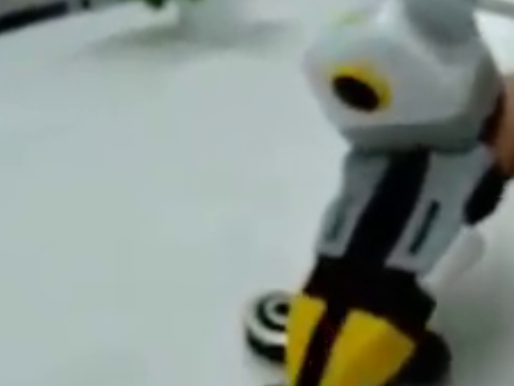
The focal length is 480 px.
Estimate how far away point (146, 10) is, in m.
1.171
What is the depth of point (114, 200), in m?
0.374
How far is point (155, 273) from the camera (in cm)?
30.3
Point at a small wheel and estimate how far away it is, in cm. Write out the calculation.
Position in the image: (267, 316)
Endpoints: (262, 358), (268, 295)
Apparent span = √((268 - 262)² + (358 - 295)²) = 63 px
Actual span ≈ 3.4 cm
Depth = focal length · actual span / apparent span = 480 · 3.4 / 63 = 25.9 cm
